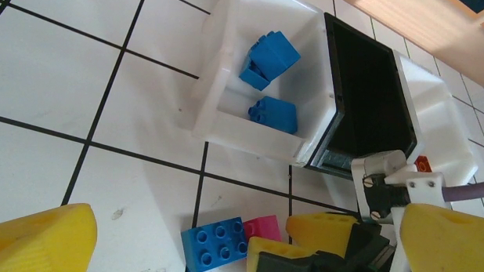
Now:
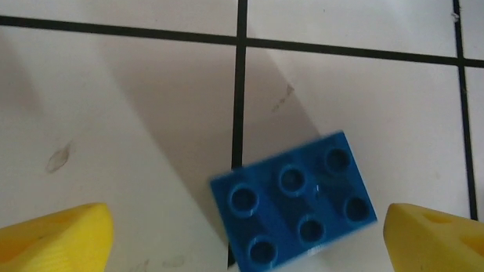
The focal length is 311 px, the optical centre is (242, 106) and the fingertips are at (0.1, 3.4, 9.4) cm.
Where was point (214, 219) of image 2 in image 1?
[181, 253]
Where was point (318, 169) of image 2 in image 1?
[230, 230]
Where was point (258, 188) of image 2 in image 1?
[207, 233]
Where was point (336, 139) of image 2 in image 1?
[237, 219]
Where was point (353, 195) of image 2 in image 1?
[241, 242]
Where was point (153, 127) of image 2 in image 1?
[160, 206]
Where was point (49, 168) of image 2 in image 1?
[113, 217]
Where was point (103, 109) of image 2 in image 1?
[140, 194]
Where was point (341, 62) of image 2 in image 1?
[242, 188]
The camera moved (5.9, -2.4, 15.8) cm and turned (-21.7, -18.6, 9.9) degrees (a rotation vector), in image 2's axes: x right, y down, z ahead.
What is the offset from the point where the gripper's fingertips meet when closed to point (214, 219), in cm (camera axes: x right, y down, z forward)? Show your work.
Same point in image 1: (181, 253)
Lens distortion: small
With the camera's turn undone = (181, 253) rotated by (21.7, 18.6, -9.9) degrees = (299, 124)
Disparity in y = 124 - 219 = -95 px
Pixels from centre = 124 - 106 = 18 px
Depth = (focal length · move down - pixels from centre · move ahead) / disparity = (311 · (-2.4) - 18 · 15.8) / (-95) = (-746.4 - 284.4) / (-95) = -1030.8 / (-95) = 10.9 cm
Right of the camera = (x - centre x) · depth / focal length = (214 - 242) · 10.9 / 311 = -1.0 cm
Down from the camera = (y - centre y) · depth / focal length = (219 - 106) · 10.9 / 311 = 4.0 cm
Offset = (right, down, depth) - fingertips = (-1.0, 4.0, 10.9) - (0.1, 3.4, 9.4) = (-1.1, 0.6, 1.5) cm
If I closed now, would that point be between the fingertips? maybe
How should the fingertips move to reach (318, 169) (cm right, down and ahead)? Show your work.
Same point in image 1: (230, 230)
Lens distortion: small
With the camera's turn undone = (230, 230) rotated by (21.7, 18.6, -9.9) degrees = (343, 100)
Disparity in y = 100 - 169 = -69 px
Pixels from centre = 100 - 106 = -6 px
Depth = (focal length · move down - pixels from centre · move ahead) / disparity = (311 · (-2.4) - (-6) · 15.8) / (-69) = (-746.4 - (-94.8)) / (-69) = -651.6 / (-69) = 9.4 cm
Right of the camera = (x - centre x) · depth / focal length = (318 - 242) · 9.4 / 311 = 2.3 cm
Down from the camera = (y - centre y) · depth / focal length = (169 - 106) · 9.4 / 311 = 1.9 cm
Offset = (right, down, depth) - fingertips = (2.3, 1.9, 9.4) - (0.1, 3.4, 9.4) = (2.2, -1.5, 0.0) cm
If I closed now, would that point be between the fingertips? maybe
